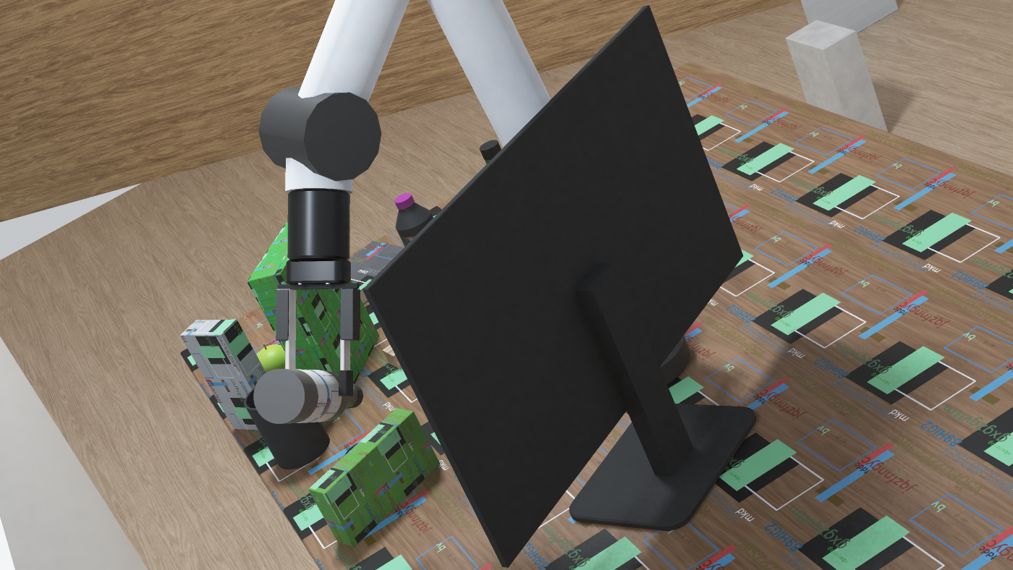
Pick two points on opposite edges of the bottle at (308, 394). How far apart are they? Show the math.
Physical size ≈ 5.7 cm
Edge pixels: (308, 369), (308, 422)
Size in the image = 422 - 369 = 53 px
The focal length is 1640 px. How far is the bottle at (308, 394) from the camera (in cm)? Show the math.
Distance = focal length × physical size / size in the image = 1640 × 5.7 / 53 = 176.4 cm
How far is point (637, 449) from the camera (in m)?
2.017
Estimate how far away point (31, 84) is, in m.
6.611
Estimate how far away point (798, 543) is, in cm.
176.7
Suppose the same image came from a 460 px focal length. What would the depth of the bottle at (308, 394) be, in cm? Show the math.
Distance = focal length × physical size / size in the image = 460 × 5.7 / 53 = 49.5 cm
